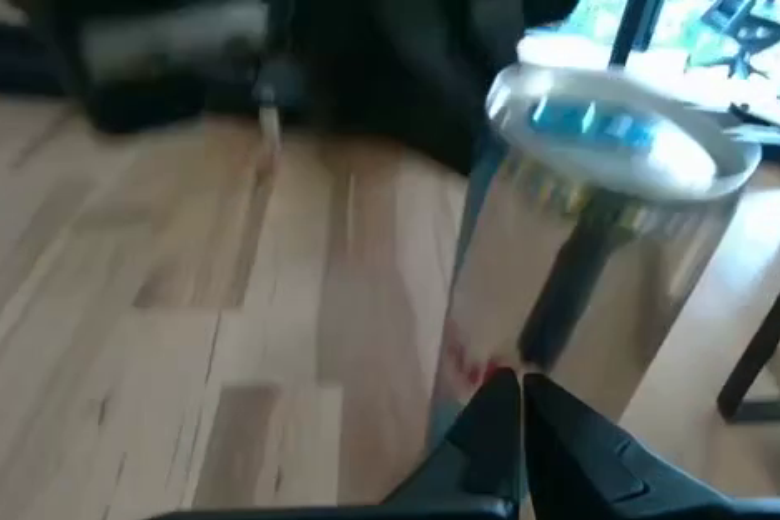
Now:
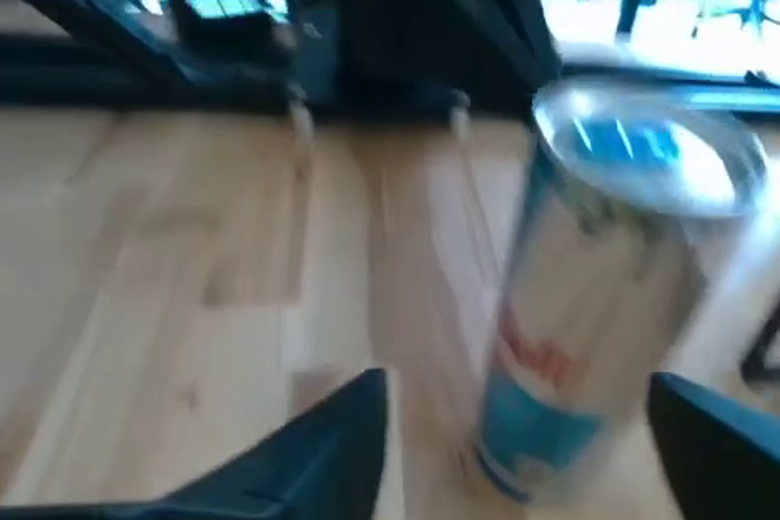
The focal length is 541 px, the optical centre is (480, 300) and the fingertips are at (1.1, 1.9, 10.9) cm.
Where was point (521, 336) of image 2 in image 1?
[464, 349]
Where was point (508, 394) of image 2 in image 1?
[450, 415]
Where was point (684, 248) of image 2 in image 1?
[648, 240]
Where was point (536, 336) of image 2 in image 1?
[479, 347]
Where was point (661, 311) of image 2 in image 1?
[624, 318]
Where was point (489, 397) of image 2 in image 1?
[432, 420]
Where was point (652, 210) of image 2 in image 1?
[605, 186]
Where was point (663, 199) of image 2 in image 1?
[621, 177]
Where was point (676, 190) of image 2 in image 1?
[638, 171]
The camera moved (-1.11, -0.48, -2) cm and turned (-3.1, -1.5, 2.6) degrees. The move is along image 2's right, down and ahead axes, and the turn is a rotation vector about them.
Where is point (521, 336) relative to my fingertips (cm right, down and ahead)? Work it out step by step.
Same point in image 1: (464, 349)
Lens distortion: small
With the camera's turn undone = (464, 349) rotated by (3.1, 1.5, -2.6) degrees = (480, 320)
Disparity in x = 480 − 521 = -41 px
Pixels from centre = 480 − 480 = 0 px
Depth = (focal length × move right − pixels from centre × move ahead) / disparity = (541 × (-1.11) − 0 × (-2)) / (-41) = (-600.51 − 0) / (-41) = -600.51 / (-41) = 14.6 cm
Right of the camera = (x − centre x) × depth / focal length = (521 − 480) × 14.6 / 541 = 1.1 cm
Down from the camera = (y − centre y) × depth / focal length = (336 − 300) × 14.6 / 541 = 1.0 cm
Offset = (right, down, depth) − fingertips = (1.1, 1.0, 14.6) − (1.1, 1.9, 10.9) = (0.0, -0.9, 3.7) cm
Between the fingers? no
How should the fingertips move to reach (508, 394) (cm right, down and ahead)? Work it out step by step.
Same point in image 1: (450, 415)
Lens distortion: small
With the camera's turn undone = (450, 415) rotated by (3.1, 1.5, -2.6) degrees = (469, 386)
Disparity in x = 469 − 508 = -39 px
Pixels from centre = 469 − 480 = -11 px
Depth = (focal length × move right − pixels from centre × move ahead) / disparity = (541 × (-1.11) − (-11) × (-2)) / (-39) = (-600.51 − 22) / (-39) = -622.51 / (-39) = 16.0 cm
Right of the camera = (x − centre x) × depth / focal length = (508 − 480) × 16.0 / 541 = 0.8 cm
Down from the camera = (y − centre y) × depth / focal length = (394 − 300) × 16.0 / 541 = 2.8 cm
Offset = (right, down, depth) − fingertips = (0.8, 2.8, 16.0) − (1.1, 1.9, 10.9) = (-0.3, 0.9, 5.1) cm
Between the fingers? no
